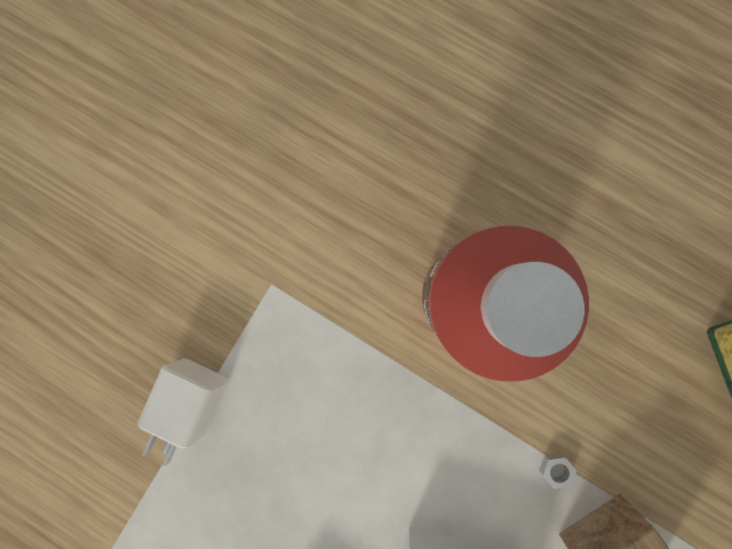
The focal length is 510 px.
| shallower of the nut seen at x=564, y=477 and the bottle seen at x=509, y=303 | the bottle |
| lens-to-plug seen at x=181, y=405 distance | 275 millimeters |
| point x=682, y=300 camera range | 287 millimeters |
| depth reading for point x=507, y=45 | 295 millimeters |
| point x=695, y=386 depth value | 286 millimeters |
